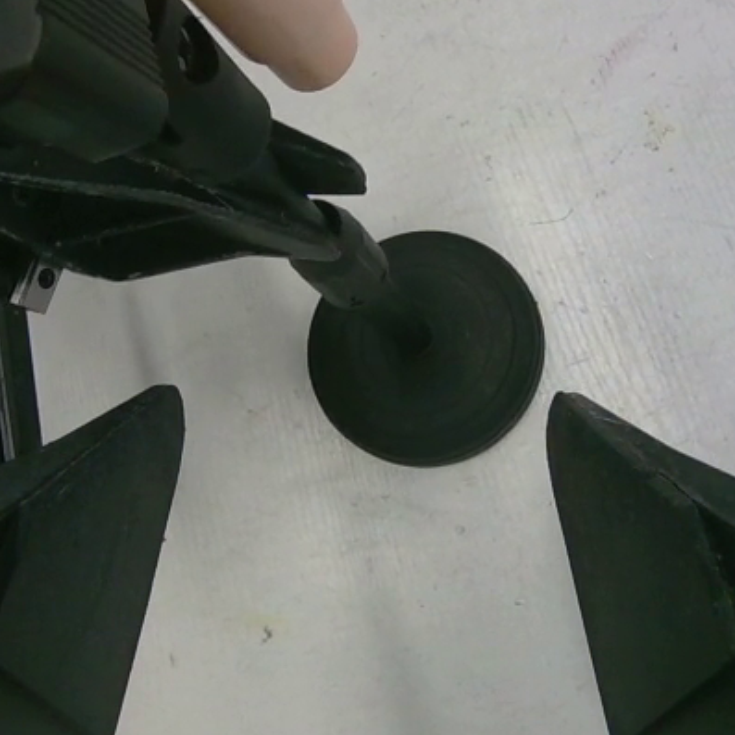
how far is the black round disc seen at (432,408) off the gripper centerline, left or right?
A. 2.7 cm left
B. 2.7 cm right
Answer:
B
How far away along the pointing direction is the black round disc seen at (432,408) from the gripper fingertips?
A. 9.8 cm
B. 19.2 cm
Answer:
A
